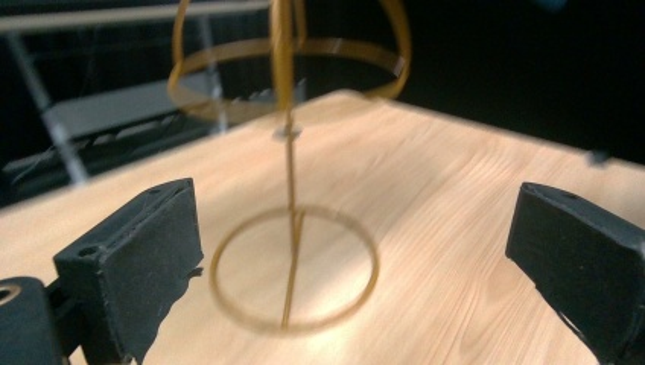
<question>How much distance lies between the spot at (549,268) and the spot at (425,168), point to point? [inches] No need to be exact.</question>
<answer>~16 in</answer>
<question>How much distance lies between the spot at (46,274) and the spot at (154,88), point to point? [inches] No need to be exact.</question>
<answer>~60 in</answer>
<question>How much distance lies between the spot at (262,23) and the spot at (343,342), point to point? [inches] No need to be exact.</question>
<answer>~96 in</answer>
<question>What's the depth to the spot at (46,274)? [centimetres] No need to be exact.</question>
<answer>The spot at (46,274) sits about 31 cm away.</answer>
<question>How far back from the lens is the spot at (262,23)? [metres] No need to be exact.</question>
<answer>About 2.30 m from the camera.</answer>
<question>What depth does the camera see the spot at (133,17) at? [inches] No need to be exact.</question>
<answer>Estimated at 40 in.</answer>
